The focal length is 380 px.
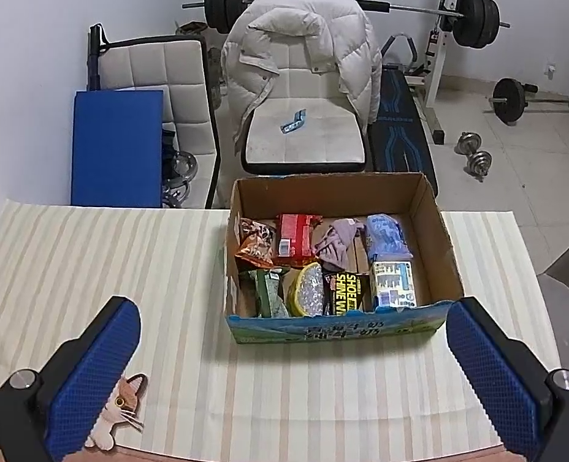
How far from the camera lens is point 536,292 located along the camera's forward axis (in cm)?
59.7

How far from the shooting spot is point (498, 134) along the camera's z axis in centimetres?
196.8

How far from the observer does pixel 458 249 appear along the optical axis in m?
0.67

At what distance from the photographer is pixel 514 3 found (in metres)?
1.66

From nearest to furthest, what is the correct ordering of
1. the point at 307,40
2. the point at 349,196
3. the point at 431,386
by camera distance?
the point at 431,386 < the point at 349,196 < the point at 307,40

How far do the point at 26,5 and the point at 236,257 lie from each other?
81.6cm

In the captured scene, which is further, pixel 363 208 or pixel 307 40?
pixel 307 40

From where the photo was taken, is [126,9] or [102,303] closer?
[102,303]

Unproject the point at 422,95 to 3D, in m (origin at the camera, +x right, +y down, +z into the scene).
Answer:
(0.843, -0.805, 2.093)

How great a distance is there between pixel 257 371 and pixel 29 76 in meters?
0.88

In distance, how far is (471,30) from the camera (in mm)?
1501

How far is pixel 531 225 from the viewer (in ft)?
5.14

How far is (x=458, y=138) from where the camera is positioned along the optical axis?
193.7 centimetres

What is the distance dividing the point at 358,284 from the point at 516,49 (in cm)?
227.5

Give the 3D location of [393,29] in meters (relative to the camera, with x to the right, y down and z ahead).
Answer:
(0.633, -1.141, 1.892)

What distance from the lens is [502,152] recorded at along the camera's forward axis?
1871 millimetres

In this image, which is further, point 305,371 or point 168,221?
point 168,221

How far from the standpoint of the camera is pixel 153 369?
0.54 m

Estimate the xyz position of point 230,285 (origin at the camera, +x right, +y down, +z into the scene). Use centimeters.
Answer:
(-7.9, 8.1, 54.6)

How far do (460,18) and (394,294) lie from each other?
1644 millimetres

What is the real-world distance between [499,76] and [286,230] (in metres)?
2.29

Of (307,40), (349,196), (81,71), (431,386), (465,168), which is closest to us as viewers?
(431,386)

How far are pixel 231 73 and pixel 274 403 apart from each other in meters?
1.24
